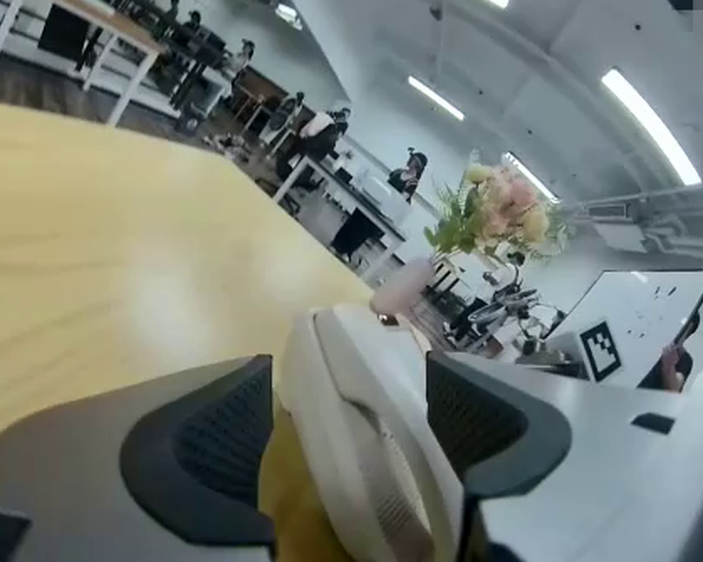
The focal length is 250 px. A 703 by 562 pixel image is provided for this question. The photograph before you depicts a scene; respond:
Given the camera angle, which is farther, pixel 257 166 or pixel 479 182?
pixel 257 166

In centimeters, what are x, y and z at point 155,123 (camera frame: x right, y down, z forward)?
(-211.8, -158.6, 195.3)

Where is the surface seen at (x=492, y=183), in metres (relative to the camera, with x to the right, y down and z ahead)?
(0.188, -0.124, 0.291)

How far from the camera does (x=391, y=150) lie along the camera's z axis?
5.098 m

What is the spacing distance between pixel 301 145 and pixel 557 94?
3521 mm

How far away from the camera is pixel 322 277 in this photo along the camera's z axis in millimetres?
417

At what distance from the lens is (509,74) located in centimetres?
260.2

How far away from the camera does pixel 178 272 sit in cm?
20.5

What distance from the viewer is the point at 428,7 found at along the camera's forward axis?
7.582ft

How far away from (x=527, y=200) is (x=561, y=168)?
5196mm

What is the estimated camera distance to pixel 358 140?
5221 millimetres

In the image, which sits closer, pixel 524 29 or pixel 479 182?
pixel 479 182

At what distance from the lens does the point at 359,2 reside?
2.672m

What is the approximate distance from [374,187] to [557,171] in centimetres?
409.1

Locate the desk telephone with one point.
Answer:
(374, 483)

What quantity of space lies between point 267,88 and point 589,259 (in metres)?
8.279

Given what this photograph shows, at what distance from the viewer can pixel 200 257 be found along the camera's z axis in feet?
0.785

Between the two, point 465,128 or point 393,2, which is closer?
point 393,2
